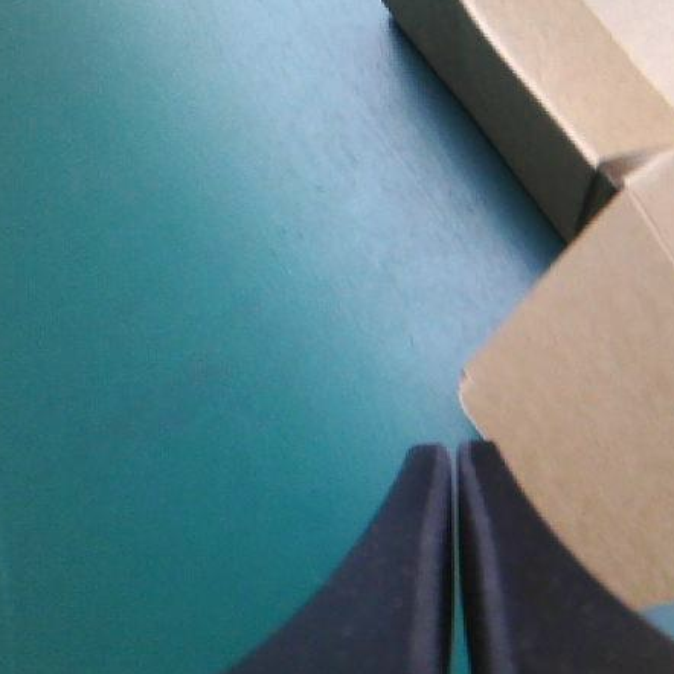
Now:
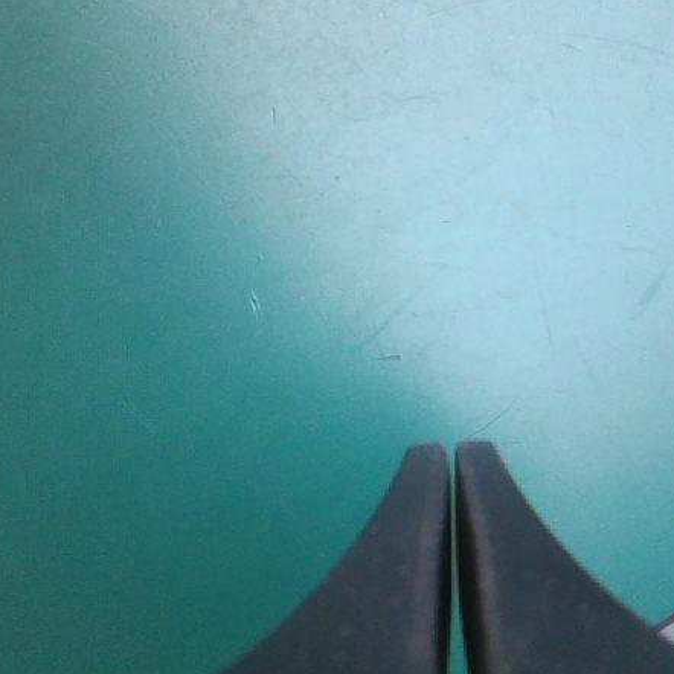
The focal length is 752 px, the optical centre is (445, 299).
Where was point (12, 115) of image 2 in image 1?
[220, 355]
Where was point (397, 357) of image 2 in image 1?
hidden
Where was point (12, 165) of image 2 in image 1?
[221, 392]
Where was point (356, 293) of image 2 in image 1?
hidden
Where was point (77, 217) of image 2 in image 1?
[266, 427]
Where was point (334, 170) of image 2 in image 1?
[453, 375]
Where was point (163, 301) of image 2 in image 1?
[331, 488]
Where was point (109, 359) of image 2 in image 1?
[293, 537]
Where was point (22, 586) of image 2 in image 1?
out of view
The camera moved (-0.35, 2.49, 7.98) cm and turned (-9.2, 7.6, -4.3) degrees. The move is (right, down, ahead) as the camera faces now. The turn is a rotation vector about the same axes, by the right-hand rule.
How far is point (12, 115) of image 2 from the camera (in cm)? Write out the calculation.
Same point in image 1: (220, 355)
Lens distortion: small
Without the rotation = (220, 355) rotated by (9.2, -7.6, 4.3) degrees = (106, 212)
Disparity in y = 212 - 115 = 97 px
Pixels from centre = 212 - 299 = -87 px
Depth = (focal length × move down - pixels from centre × move ahead) / disparity = (752 × 2.49 - (-87) × 7.98) / 97 = (1872.48 - (-694.26)) / 97 = 2566.74 / 97 = 26.5 cm
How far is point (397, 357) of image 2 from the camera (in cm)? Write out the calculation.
Same point in image 1: hidden, so can't triangulate
Depth ≈ 27.1 cm
